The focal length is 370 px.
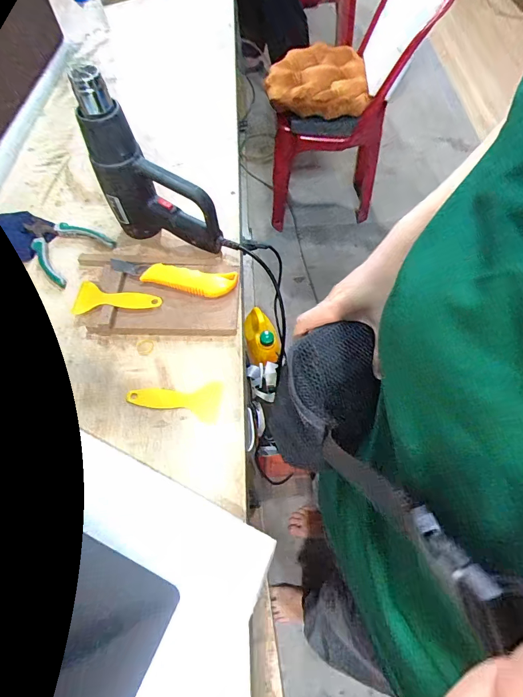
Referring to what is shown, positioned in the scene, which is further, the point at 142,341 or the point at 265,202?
the point at 265,202

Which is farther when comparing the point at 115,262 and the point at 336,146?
the point at 336,146

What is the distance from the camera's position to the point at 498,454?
0.14m

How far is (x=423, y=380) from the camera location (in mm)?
170

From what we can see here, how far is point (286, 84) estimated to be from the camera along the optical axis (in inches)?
49.99

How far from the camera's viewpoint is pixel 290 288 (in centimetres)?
153.6

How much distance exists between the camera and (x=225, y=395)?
0.47 meters

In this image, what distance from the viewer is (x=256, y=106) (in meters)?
2.08

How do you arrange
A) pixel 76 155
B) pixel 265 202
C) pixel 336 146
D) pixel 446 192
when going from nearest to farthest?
pixel 446 192 < pixel 76 155 < pixel 336 146 < pixel 265 202

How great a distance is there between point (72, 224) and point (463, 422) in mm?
647

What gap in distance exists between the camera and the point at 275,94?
128.1 centimetres

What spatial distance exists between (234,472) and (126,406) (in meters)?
0.16

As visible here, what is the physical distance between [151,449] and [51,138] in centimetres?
66.7

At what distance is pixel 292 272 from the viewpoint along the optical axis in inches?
62.90

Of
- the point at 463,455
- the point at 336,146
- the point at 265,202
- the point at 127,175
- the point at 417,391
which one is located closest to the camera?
the point at 463,455

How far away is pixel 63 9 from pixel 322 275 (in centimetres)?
113.5

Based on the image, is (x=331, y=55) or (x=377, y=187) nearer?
(x=331, y=55)

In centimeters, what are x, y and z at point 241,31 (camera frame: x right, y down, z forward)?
(-10.2, -159.9, 186.8)

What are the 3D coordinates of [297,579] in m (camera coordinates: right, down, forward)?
(0.107, 0.691, 1.110)

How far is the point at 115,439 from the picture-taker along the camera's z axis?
44.2 centimetres

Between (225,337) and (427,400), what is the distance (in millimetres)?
363

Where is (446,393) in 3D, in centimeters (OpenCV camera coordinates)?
(7.8, 1.9, 15.6)

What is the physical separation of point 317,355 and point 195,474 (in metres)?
0.20
